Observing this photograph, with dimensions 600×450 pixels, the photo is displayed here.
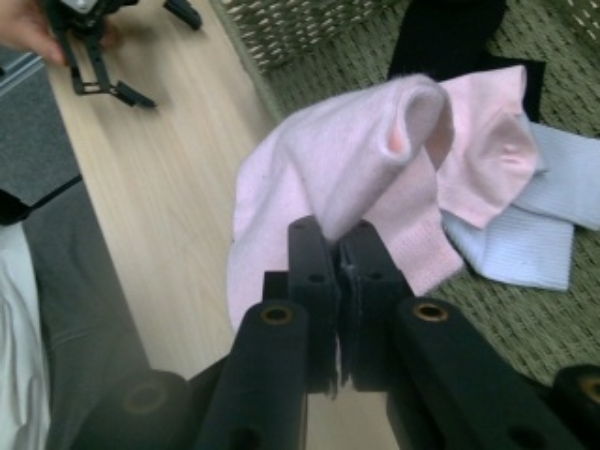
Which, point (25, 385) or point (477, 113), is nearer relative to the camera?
point (477, 113)

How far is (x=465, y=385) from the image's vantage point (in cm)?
5.5

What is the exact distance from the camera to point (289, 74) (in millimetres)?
375

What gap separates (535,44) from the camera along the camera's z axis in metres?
0.339

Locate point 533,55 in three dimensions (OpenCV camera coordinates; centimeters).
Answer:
(19.2, -14.0, 33.7)

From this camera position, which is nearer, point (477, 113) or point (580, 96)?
point (477, 113)

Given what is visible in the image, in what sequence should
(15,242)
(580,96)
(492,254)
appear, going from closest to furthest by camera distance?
1. (492,254)
2. (580,96)
3. (15,242)

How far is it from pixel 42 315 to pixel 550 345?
1.630ft

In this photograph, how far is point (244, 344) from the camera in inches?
2.51

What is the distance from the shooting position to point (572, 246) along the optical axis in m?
0.304

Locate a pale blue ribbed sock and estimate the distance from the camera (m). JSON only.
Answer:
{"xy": [542, 216], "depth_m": 0.302}

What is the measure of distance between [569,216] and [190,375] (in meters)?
0.320

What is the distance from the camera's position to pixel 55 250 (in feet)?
1.547

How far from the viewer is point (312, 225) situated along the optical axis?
0.113 m

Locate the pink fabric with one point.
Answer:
(345, 164)

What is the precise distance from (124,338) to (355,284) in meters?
0.461

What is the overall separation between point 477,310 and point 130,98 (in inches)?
13.85

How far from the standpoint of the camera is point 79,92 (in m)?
0.366

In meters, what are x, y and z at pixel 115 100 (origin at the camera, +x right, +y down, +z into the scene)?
(-0.192, -0.130, 0.417)
